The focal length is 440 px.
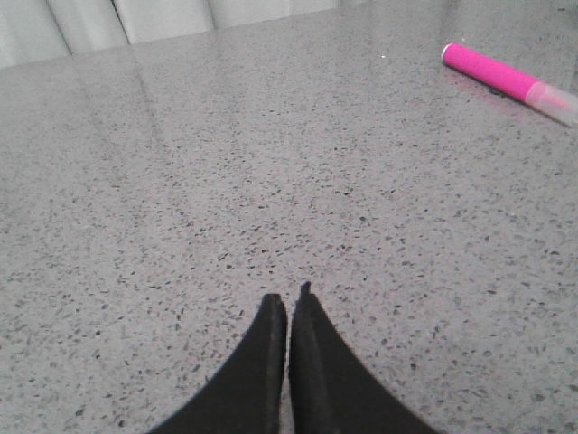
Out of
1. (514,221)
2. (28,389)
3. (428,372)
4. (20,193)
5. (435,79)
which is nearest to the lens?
(428,372)

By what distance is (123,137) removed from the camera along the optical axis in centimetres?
33.9

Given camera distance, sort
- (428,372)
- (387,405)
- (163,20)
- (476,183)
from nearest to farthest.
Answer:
1. (387,405)
2. (428,372)
3. (476,183)
4. (163,20)

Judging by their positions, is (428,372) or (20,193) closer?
(428,372)

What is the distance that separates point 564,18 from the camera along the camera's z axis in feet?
1.316

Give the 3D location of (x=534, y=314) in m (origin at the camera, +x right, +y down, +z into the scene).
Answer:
(0.085, 0.040, 0.157)

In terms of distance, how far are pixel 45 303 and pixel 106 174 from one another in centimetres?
11.2

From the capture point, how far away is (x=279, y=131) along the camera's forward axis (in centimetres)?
30.6

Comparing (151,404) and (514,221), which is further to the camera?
(514,221)

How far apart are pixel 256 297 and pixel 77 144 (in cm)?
23.3

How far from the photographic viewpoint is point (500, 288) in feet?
0.551

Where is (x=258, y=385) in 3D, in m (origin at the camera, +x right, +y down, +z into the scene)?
(-0.005, 0.030, 0.073)

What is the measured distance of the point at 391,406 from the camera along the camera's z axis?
6.9cm

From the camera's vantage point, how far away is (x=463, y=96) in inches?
12.01

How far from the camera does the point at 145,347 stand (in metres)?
0.172

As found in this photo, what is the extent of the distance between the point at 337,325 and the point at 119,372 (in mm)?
82

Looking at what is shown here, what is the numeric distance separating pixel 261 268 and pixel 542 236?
0.390ft

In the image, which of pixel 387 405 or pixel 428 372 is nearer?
pixel 387 405

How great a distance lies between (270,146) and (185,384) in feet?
0.550

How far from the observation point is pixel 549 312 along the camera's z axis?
157 mm

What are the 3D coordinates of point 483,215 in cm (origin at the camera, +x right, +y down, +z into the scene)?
(8.8, 0.7, 20.2)

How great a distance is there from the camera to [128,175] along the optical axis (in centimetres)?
28.8

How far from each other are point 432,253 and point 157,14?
481mm
